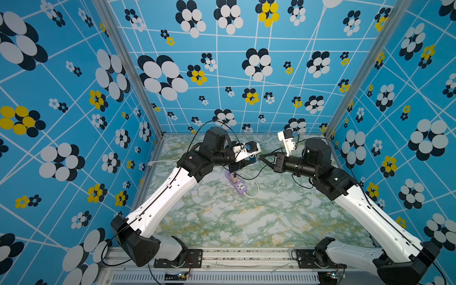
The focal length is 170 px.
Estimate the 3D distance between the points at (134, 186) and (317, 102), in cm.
117.7
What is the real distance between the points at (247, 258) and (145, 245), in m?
0.52
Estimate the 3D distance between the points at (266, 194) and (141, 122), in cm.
84.0
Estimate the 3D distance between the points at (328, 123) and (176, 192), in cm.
113.3
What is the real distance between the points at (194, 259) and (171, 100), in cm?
86.3
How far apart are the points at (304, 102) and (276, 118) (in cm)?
19.6
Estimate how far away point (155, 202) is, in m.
0.43
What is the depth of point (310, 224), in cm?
84.5
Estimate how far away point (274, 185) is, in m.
0.98
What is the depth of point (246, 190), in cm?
95.7
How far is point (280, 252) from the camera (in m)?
0.79
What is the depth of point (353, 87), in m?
0.96
